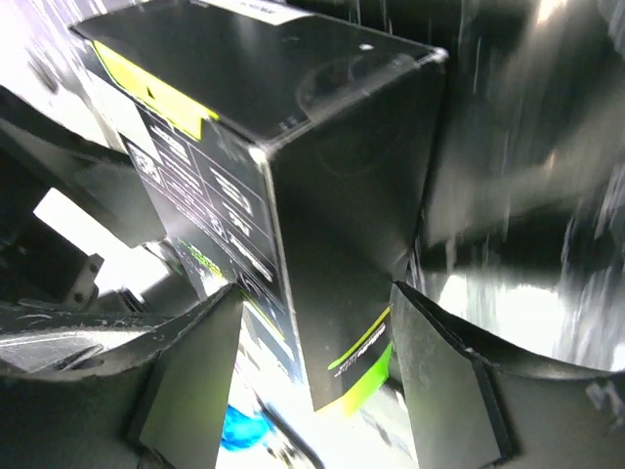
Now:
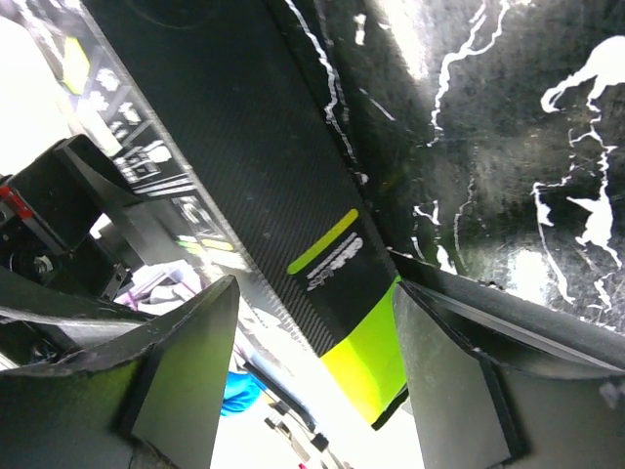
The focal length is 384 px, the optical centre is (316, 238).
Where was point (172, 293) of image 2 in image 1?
hidden
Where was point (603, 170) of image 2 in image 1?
out of view
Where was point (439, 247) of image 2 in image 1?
hidden
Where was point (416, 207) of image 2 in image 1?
hidden
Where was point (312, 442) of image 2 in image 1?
out of view
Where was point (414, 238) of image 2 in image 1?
hidden
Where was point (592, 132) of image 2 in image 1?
out of view
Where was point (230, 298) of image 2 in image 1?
on the gripper
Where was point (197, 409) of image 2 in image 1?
on the gripper
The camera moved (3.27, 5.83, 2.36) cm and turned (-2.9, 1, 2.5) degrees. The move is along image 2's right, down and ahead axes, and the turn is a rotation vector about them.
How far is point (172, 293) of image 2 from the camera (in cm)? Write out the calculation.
Same point in image 1: hidden, so can't triangulate
Depth by eye ≈ 72.5 cm
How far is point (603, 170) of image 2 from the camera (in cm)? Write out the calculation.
Same point in image 1: out of view, so can't triangulate
Depth by eye ≈ 8.7 cm
